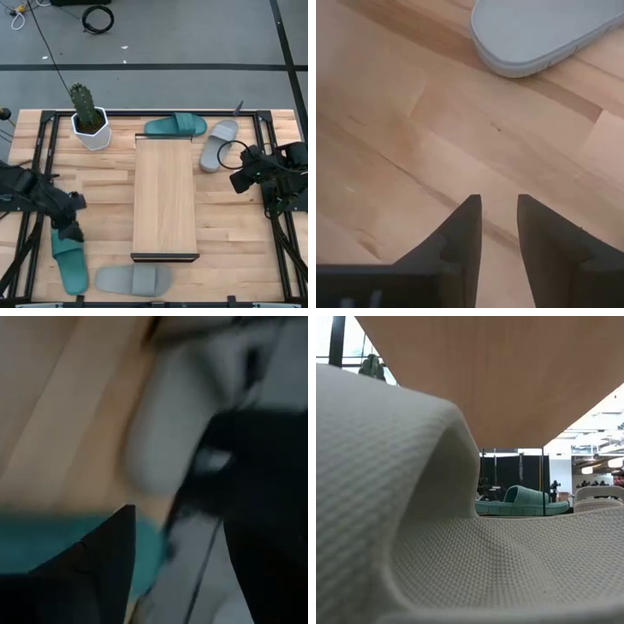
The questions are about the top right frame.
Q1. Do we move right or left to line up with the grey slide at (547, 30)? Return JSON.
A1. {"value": "right"}

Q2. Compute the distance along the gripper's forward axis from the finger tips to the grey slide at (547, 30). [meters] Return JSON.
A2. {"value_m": 0.137}

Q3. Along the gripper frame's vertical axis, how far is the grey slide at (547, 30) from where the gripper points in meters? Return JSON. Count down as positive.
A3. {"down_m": -0.071}

